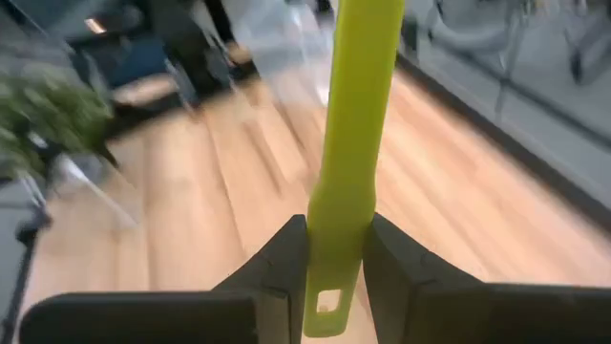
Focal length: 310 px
Find the yellow-green brush and give the pixel. Answer in JSON.
Answer:
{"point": [352, 134]}
